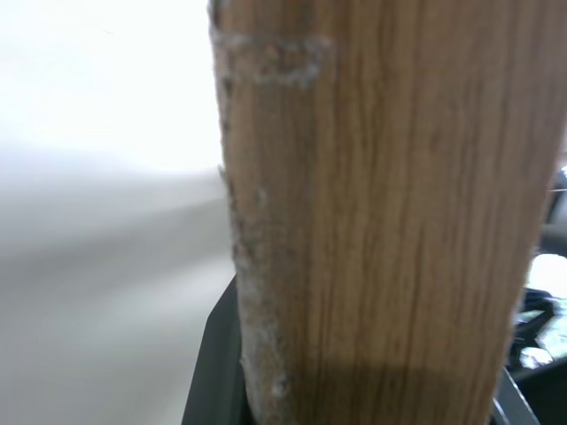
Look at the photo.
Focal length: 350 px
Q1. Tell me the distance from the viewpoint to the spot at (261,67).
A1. Approx. 4.1 centimeters

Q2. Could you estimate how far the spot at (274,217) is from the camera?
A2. Approx. 4.7 centimeters

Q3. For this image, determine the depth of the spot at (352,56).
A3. Approx. 4.0 centimeters

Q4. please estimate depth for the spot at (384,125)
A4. Approx. 4.1 centimeters

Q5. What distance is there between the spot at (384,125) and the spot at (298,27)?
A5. Approx. 1.5 centimeters

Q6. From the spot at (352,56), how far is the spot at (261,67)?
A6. Approx. 1.1 centimeters

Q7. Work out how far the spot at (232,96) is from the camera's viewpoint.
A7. Approx. 4.2 centimeters

